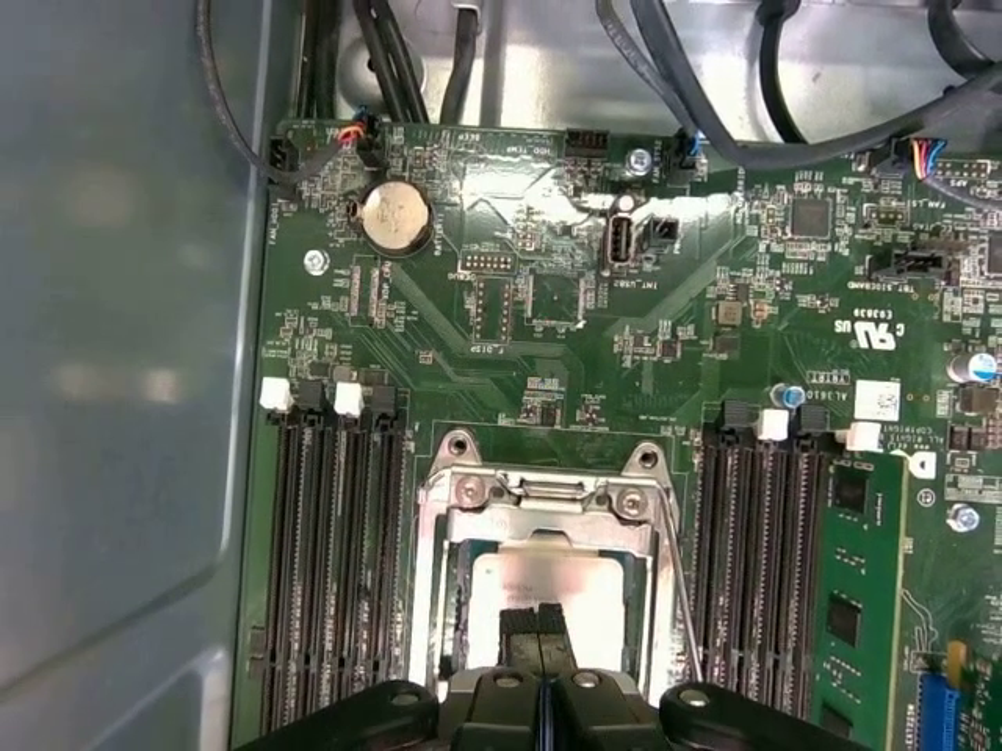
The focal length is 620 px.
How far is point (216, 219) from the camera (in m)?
0.16
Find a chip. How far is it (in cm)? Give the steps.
Position in the image: (811, 212)
Endpoints: (791, 219), (830, 219)
Size in the image = 830 - 791 = 39 px
Actual size ~ 1.1 cm
Distance from the camera = focal length * actual size / size in the image = 620 * 1.1 / 39 = 17.5 cm
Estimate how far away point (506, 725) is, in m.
0.09
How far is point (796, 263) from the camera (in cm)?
18.3
